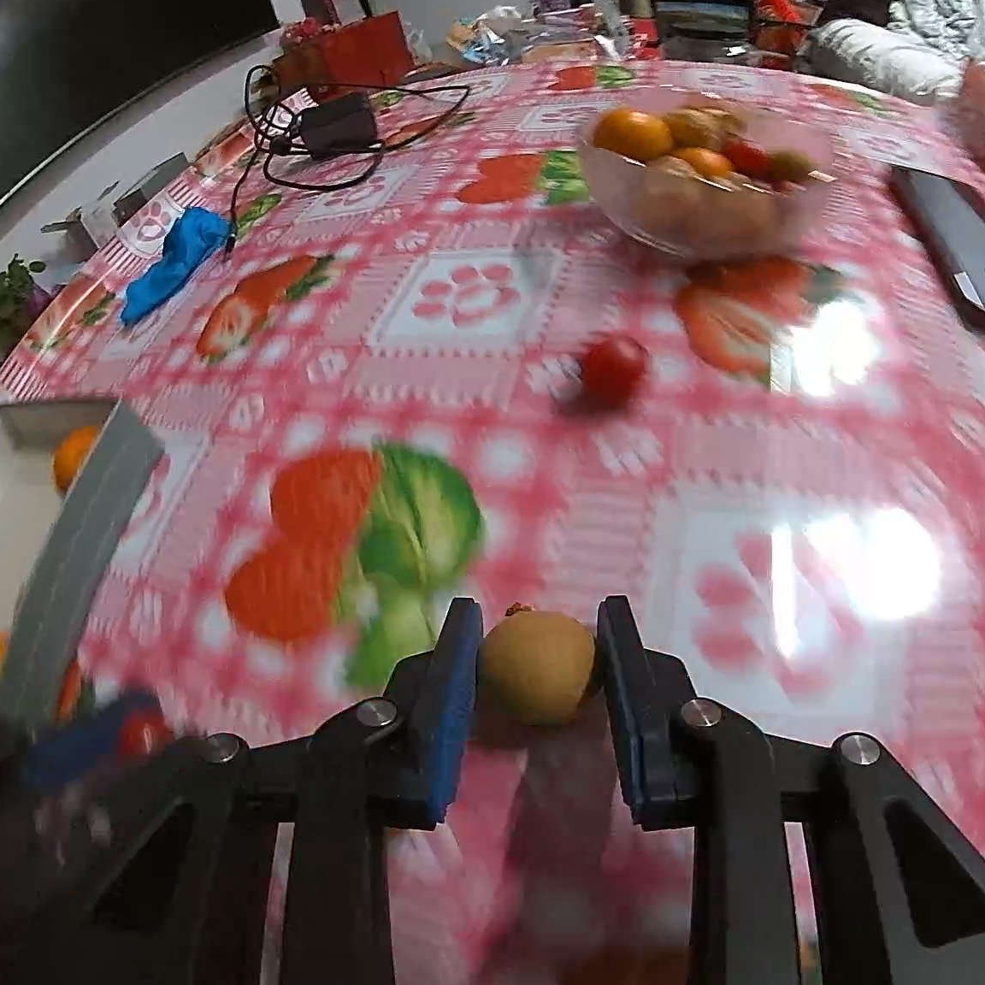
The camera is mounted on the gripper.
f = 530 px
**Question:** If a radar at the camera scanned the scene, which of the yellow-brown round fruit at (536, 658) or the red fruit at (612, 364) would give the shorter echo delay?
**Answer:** the yellow-brown round fruit

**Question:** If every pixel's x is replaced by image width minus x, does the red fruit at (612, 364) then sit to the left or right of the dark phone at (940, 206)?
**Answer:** right

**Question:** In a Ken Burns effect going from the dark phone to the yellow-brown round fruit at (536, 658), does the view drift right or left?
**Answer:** left

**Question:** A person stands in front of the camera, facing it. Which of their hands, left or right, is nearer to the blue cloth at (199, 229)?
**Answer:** right

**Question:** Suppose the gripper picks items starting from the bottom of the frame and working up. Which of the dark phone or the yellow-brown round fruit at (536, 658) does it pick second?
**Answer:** the dark phone

